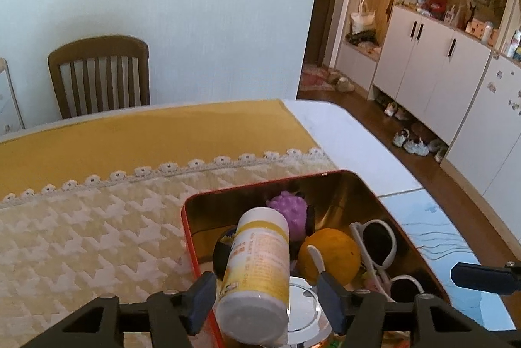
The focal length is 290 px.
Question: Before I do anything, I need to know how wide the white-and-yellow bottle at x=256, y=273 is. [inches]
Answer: I'd put it at 1.6 in.

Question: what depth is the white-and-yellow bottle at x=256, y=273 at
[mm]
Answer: Somewhere near 169 mm.

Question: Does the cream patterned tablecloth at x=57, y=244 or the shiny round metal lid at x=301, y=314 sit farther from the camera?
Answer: Probably the cream patterned tablecloth.

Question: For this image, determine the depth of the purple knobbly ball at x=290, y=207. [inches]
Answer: Approximately 10.2 in.

